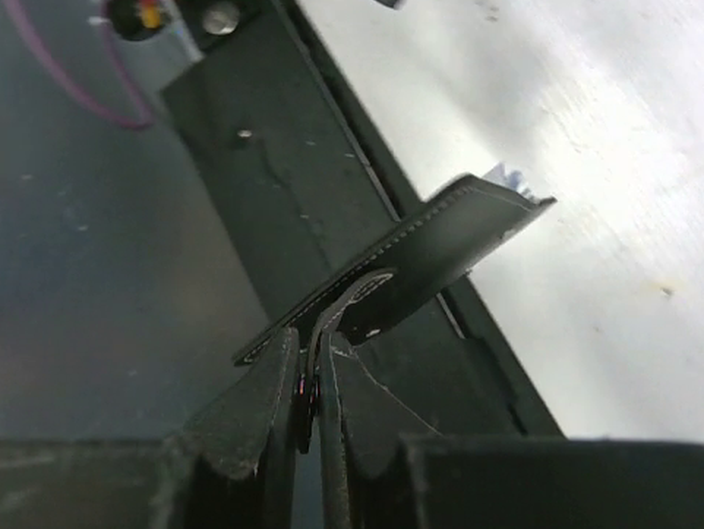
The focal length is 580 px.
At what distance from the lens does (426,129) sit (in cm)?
44.6

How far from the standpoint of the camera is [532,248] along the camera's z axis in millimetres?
419

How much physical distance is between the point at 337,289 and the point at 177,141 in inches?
15.23

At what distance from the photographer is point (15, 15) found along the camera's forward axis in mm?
581

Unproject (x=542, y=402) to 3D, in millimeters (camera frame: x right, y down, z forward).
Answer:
(135, 98, 417)

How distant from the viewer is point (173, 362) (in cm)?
50.9

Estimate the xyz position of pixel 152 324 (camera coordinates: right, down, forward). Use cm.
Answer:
(-18.2, 5.5, 51.7)

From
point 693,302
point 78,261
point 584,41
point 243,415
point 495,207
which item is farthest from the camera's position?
point 78,261

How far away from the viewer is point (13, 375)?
22.37 inches

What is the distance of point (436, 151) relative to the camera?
0.44 m

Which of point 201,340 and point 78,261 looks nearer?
point 201,340

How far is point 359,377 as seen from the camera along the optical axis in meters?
0.11

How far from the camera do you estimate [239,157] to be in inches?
19.36

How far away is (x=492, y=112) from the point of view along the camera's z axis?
0.43 meters

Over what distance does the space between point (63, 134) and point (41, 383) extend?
0.25 metres

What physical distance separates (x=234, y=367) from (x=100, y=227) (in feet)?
0.63

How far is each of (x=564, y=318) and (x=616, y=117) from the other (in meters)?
0.14

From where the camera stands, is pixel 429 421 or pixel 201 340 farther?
pixel 201 340

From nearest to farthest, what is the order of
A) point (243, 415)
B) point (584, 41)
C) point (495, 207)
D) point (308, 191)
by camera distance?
point (243, 415) → point (495, 207) → point (584, 41) → point (308, 191)

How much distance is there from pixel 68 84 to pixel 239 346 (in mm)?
317

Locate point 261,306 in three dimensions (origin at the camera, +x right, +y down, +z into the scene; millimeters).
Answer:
(-77, 36, 483)

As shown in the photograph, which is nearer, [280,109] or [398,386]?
[398,386]

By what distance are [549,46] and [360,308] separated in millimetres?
325
